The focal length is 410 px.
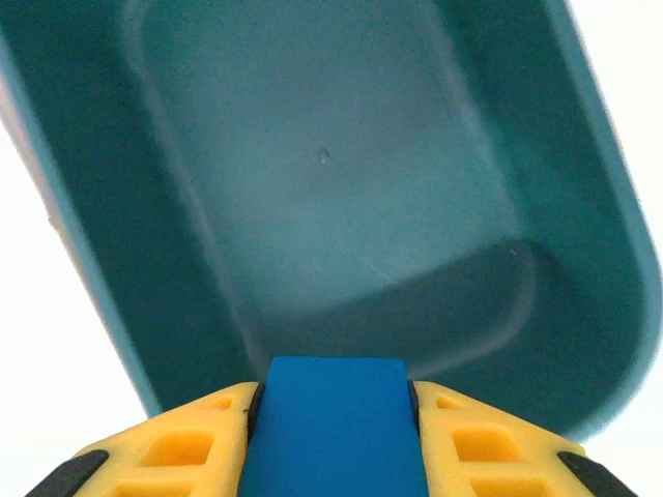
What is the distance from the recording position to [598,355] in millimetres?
126

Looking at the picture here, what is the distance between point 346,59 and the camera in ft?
0.59

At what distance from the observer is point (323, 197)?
0.19 m

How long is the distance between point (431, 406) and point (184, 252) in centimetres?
13.7

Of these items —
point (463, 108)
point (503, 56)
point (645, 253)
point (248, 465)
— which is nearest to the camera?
point (248, 465)

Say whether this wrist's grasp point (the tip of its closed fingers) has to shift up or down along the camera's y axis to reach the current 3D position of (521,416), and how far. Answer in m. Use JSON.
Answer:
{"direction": "down", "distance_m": 0.019}

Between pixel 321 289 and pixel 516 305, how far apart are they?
0.283 ft

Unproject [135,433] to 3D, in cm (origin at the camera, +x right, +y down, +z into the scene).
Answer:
(-3.3, 3.0, 6.8)

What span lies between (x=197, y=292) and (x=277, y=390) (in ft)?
0.35

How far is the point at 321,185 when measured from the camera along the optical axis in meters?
0.18

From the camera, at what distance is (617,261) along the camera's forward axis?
0.399 feet

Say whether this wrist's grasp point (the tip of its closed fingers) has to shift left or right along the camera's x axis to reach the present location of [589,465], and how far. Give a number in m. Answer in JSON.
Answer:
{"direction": "right", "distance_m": 0.037}

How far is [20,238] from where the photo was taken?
8.16 inches

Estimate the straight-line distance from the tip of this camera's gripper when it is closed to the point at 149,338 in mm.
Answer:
82

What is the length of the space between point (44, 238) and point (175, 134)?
8.9 cm

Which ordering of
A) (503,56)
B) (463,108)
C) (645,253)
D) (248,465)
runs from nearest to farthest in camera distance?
(248,465), (645,253), (503,56), (463,108)

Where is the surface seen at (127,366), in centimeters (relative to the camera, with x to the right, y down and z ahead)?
(-6.8, 3.8, 13.6)

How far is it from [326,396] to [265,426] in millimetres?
15

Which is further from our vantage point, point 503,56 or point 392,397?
point 503,56

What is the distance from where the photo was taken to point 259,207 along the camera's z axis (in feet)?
0.62

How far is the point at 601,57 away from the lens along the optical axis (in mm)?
170

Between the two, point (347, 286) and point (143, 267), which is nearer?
point (143, 267)

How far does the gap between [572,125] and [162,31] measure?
17.7 cm

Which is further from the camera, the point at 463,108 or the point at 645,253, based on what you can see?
the point at 463,108

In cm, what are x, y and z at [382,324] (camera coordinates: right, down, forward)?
(2.3, 3.3, 18.7)

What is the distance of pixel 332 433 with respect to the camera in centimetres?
7.2

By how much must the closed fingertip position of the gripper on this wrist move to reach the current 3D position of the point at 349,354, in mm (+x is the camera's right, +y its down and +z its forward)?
(8, 12, 97)
